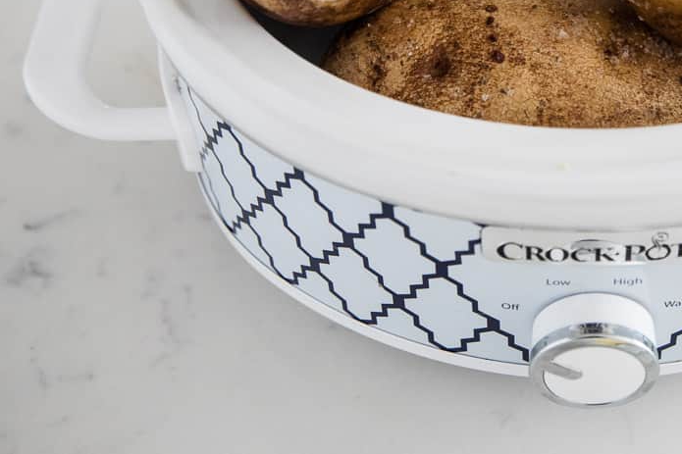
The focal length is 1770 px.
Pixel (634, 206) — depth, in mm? Roughly 465 mm.
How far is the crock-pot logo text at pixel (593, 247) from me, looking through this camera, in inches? Roughly 19 in.
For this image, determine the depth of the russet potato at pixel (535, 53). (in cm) Roughly 53 cm.
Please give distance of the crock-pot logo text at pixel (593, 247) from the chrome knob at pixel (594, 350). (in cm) Roughly 4 cm.
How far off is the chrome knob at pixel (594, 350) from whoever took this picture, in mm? Roughly 497 mm.
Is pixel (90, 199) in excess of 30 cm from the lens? Yes.
